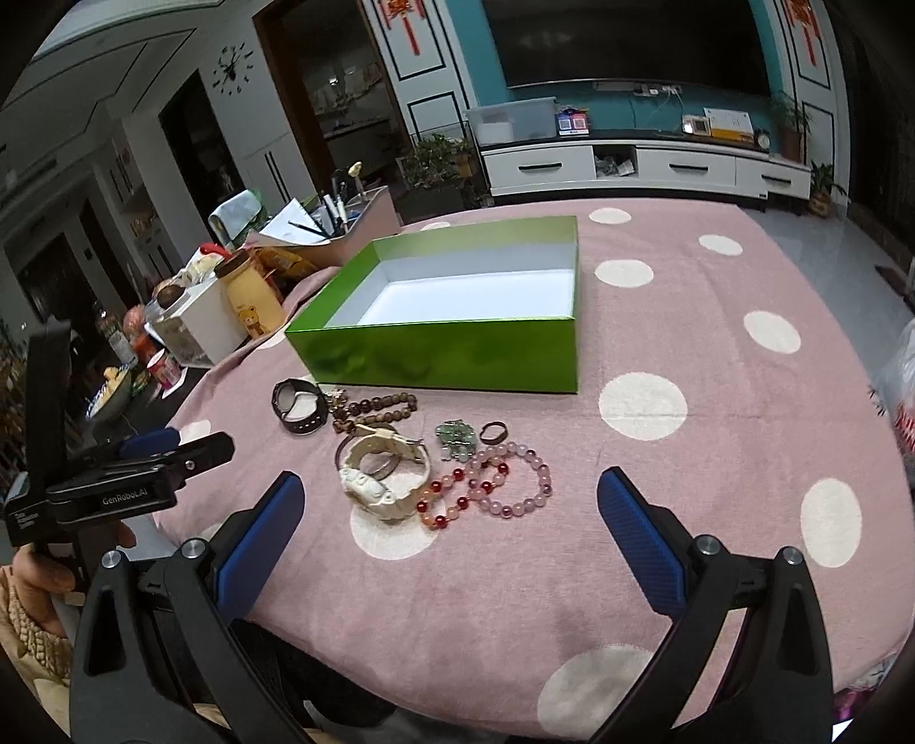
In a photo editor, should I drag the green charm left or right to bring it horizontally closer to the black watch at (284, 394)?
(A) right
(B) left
(B) left
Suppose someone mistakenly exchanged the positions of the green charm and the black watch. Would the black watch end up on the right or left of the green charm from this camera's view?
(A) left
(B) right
(B) right
